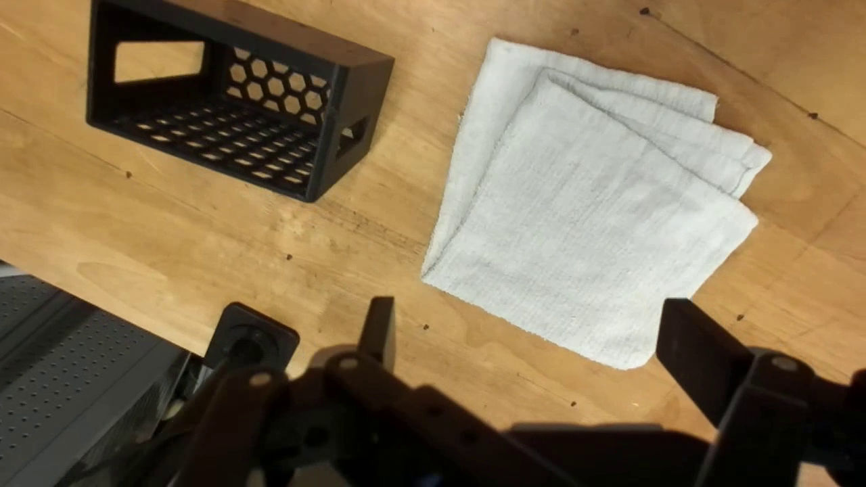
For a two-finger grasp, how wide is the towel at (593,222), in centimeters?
approximately 23 cm
